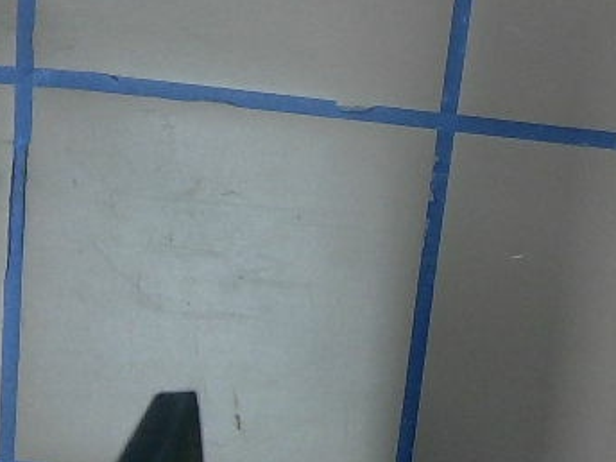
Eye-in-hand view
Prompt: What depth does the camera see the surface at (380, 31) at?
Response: 45.7 centimeters

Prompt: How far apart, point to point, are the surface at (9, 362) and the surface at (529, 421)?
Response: 30.8 centimeters

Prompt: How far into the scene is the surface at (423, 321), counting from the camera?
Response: 48.6 centimeters

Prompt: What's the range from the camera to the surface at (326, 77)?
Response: 46.4 centimeters

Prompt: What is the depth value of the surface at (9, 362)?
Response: 51.2 centimeters

